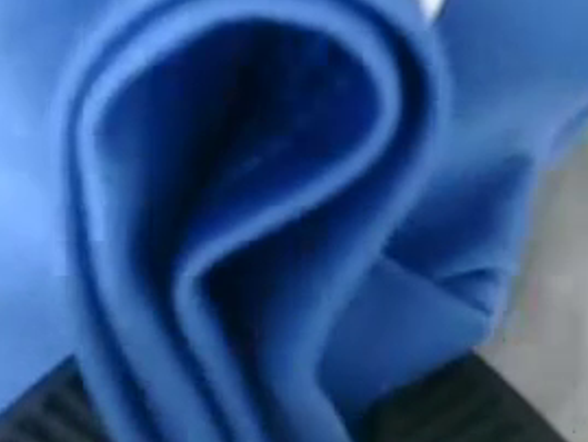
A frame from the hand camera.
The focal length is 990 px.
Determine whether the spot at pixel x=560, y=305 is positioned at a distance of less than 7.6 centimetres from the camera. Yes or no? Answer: No
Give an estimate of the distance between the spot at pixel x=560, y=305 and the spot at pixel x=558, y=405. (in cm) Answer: 1.6 centimetres
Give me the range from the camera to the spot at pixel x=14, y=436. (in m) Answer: 0.099 metres
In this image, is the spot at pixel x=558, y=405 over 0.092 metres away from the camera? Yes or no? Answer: Yes
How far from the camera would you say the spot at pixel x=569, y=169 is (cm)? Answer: 12.3 centimetres
